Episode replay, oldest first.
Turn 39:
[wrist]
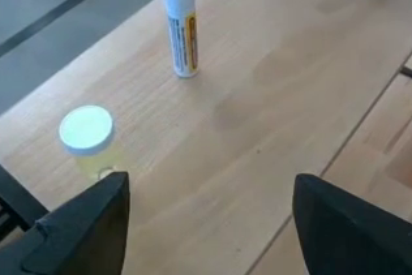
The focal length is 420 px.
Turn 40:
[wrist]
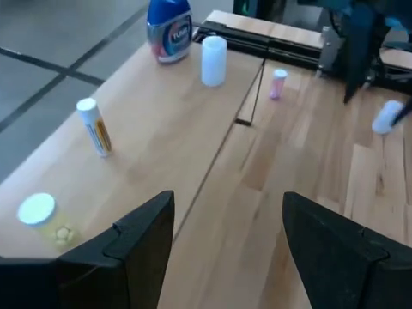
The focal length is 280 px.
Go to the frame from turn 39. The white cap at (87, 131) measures 2.8 centimeters across.
